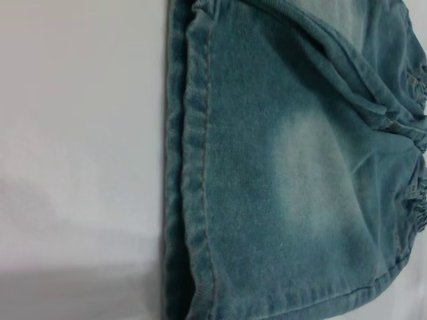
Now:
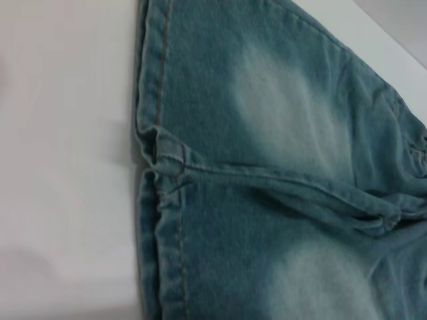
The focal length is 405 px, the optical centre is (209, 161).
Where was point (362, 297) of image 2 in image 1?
[348, 183]
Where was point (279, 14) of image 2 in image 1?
out of view
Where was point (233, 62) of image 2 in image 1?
out of view
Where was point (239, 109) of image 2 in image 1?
out of view
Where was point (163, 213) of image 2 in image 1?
[198, 12]
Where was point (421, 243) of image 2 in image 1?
[402, 157]
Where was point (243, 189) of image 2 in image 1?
[270, 32]
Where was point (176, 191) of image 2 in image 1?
out of view
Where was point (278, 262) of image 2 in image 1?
[287, 119]
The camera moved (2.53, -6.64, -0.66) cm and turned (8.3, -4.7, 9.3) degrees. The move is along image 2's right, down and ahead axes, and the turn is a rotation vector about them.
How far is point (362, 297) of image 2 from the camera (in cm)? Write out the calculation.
In image 1: (348, 183)
Lens distortion: small
With the camera's turn undone = (348, 183) rotated by (-8.3, 4.7, -9.3) degrees = (395, 217)
Shift in y = 217 - 297 = -80 px
Pixels from centre = 217 - 161 = 56 px
Depth = (focal length * move down - pixels from centre * move ahead) / shift = (405 * (-6.64) - 56 * (-0.66)) / (-80) = (-2689.2 - (-36.96)) / (-80) = -2652.24 / (-80) = 33.2 cm
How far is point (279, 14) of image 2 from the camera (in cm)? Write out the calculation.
In image 1: out of view, so can't triangulate
Depth by eye ≈ 35.2 cm
